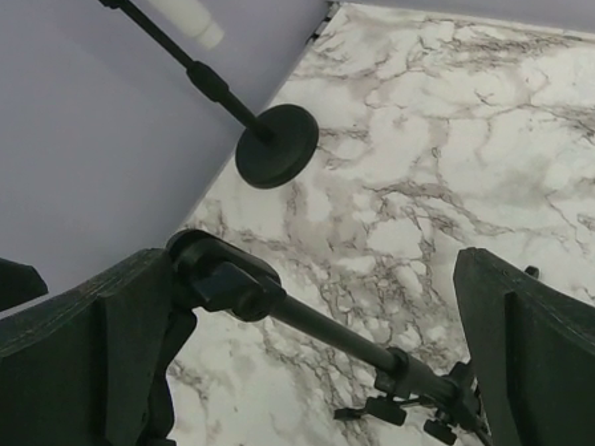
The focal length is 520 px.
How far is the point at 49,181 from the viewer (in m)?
0.568

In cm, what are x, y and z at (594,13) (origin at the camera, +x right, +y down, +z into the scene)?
(26.7, -18.8, 43.7)

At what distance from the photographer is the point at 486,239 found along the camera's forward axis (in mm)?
433

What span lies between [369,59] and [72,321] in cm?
56.0

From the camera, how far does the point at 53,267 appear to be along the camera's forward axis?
60.7 centimetres

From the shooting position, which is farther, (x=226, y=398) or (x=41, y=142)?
(x=41, y=142)

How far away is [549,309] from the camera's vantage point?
0.091m

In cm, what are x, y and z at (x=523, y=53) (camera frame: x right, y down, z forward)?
(22.3, -16.7, 48.8)

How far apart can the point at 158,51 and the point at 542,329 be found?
0.577m

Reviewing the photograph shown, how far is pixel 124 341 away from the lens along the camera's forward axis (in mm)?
118

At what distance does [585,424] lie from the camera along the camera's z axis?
7.4cm

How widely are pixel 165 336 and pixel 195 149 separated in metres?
0.530

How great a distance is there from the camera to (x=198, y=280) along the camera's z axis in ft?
0.521

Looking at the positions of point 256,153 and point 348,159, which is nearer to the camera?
point 348,159

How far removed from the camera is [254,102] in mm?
690

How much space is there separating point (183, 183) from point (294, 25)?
0.849 ft

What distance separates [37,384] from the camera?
0.086 m

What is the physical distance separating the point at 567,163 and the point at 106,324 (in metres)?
0.415

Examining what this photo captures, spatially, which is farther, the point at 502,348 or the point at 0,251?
the point at 0,251

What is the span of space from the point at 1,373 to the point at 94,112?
539 millimetres

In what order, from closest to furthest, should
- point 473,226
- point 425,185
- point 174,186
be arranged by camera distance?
point 473,226 < point 425,185 < point 174,186

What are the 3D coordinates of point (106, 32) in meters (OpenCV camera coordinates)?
(-0.197, -0.198, 0.543)

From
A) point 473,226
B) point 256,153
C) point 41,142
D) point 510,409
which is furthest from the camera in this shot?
point 256,153
